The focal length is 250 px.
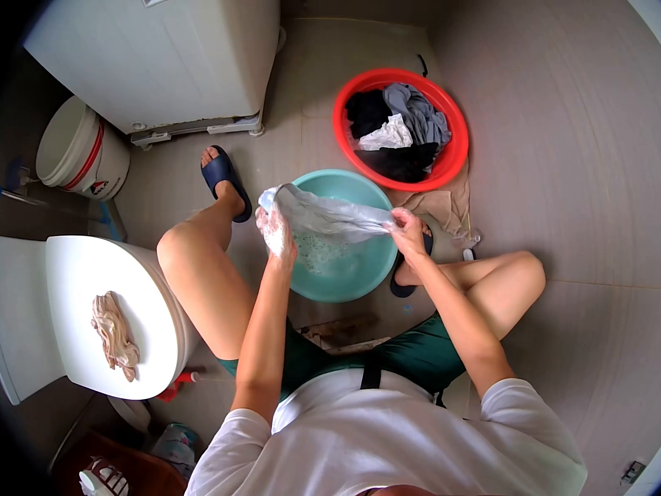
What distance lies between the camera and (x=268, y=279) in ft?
1.324

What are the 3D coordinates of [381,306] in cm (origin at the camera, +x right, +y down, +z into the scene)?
(16.5, 19.3, 80.3)

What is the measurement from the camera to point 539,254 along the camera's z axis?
1.670ft

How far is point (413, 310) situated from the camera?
841 millimetres

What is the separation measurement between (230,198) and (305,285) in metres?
0.325

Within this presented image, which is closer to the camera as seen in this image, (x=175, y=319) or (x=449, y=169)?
(x=175, y=319)

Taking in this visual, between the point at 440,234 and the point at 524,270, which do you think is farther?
the point at 440,234

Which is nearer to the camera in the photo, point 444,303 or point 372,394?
point 372,394

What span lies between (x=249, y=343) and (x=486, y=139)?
89.4 cm

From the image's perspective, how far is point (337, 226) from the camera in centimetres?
56.7

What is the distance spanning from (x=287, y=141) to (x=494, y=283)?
0.755 m

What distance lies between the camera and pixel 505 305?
368 mm

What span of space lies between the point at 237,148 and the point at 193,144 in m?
0.188

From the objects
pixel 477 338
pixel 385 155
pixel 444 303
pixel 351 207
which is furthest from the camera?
pixel 385 155

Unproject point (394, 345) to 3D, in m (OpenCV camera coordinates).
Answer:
(0.134, 0.212, 0.511)

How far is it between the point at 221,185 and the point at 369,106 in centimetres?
51.6

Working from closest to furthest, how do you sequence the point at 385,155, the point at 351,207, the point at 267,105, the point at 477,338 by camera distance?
the point at 477,338 < the point at 351,207 < the point at 385,155 < the point at 267,105

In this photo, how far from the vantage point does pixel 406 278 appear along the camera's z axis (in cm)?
79.4

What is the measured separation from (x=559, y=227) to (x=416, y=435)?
573 mm

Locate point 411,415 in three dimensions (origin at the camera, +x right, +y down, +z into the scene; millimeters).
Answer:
(98, 220, 265)

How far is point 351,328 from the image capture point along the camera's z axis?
31.19 inches

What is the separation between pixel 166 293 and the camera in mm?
386

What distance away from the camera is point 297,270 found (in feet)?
2.413
